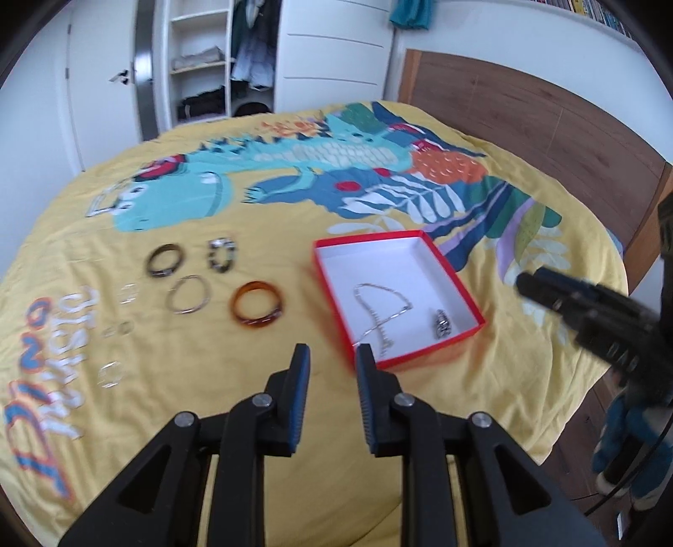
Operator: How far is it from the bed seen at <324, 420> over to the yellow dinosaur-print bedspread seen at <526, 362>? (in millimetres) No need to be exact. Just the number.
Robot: 322
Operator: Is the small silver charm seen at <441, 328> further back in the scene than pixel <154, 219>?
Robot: No
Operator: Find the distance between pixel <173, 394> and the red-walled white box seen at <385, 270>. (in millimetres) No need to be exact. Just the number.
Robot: 360
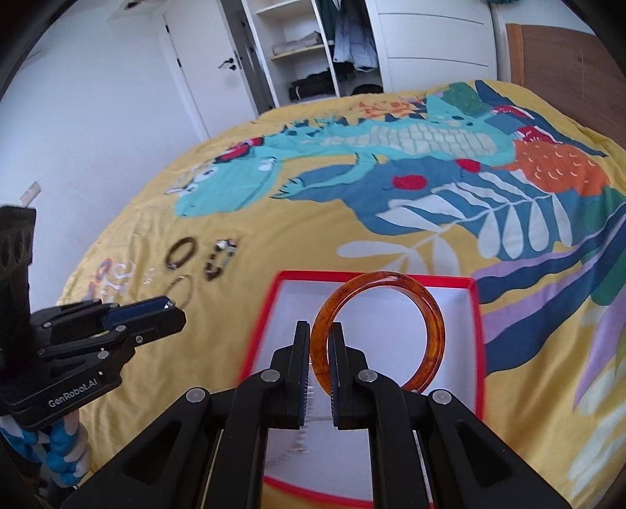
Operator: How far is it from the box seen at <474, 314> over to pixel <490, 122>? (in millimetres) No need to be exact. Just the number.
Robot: 616
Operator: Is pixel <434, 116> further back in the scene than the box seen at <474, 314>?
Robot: Yes
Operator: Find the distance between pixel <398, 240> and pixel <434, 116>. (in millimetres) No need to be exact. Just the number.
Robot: 590
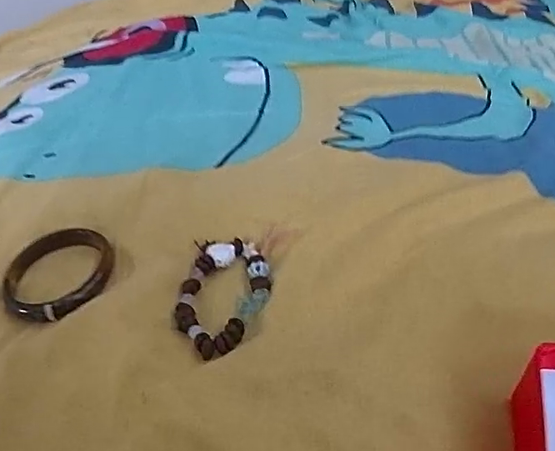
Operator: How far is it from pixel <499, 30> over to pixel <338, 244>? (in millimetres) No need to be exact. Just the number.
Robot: 483
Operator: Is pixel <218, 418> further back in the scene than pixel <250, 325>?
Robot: No
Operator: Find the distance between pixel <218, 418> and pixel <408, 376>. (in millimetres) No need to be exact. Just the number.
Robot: 88
